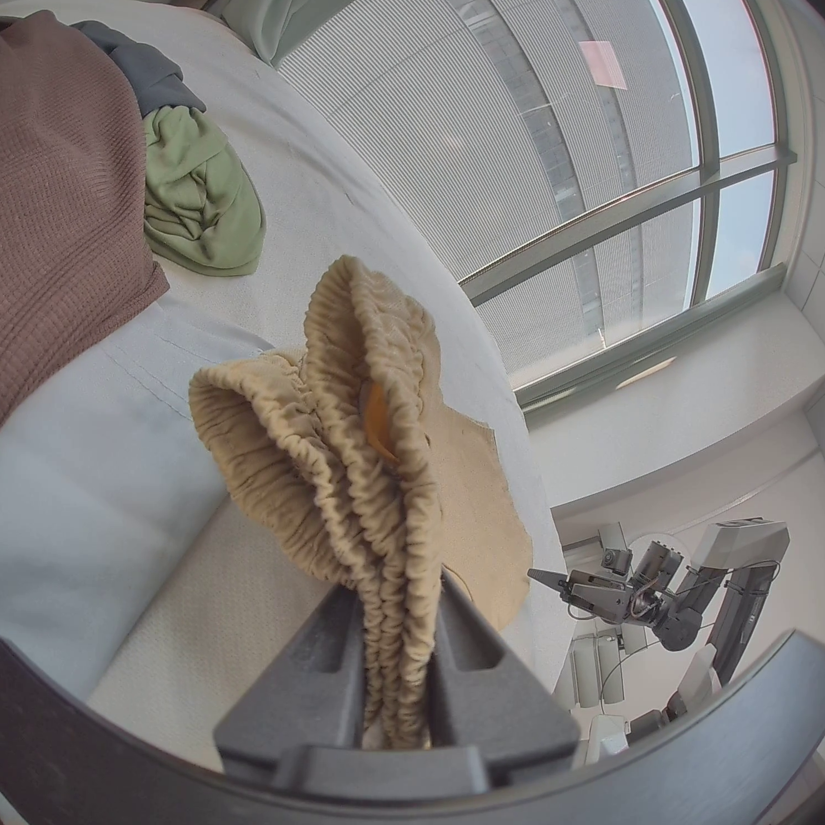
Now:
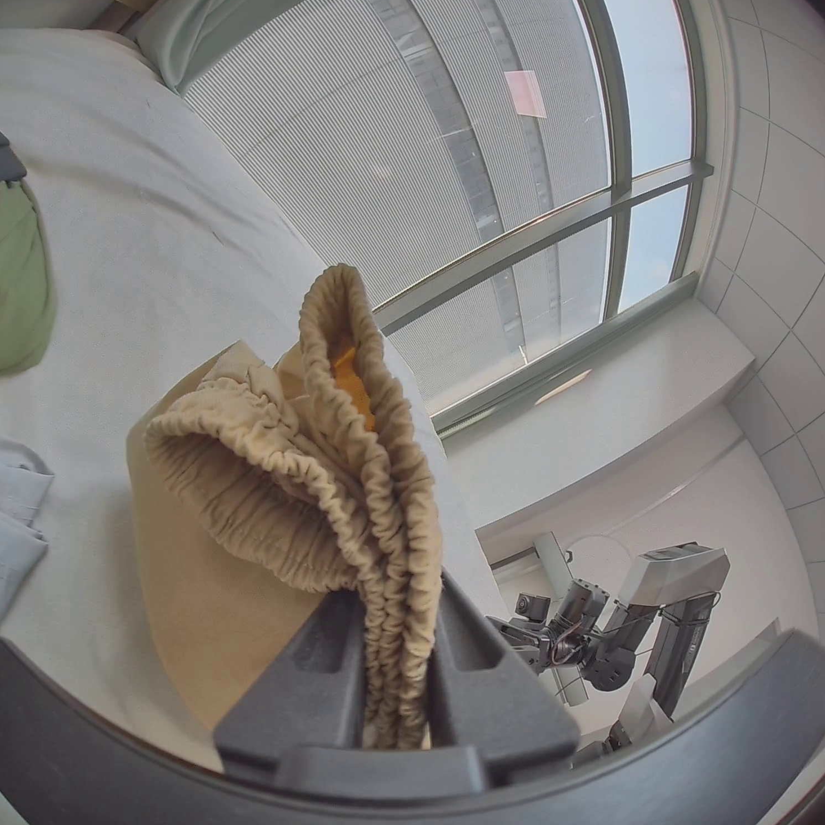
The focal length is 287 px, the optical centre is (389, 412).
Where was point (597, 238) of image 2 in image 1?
[684, 219]
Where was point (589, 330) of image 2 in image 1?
[673, 316]
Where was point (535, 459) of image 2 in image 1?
[610, 445]
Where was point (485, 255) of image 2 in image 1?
[574, 230]
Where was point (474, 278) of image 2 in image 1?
[563, 253]
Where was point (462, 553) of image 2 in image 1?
[544, 521]
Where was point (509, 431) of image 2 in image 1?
[586, 414]
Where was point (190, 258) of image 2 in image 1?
[338, 212]
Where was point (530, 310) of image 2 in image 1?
[616, 289]
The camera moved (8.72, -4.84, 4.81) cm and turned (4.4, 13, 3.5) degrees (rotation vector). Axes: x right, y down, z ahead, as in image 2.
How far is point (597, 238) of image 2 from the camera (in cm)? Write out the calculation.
Same point in image 1: (684, 219)
Lens distortion: too large to triangulate
Estimated depth: about 133.2 cm
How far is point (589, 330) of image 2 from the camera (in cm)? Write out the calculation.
Same point in image 1: (673, 316)
Lens distortion: too large to triangulate
Estimated depth: about 192.1 cm
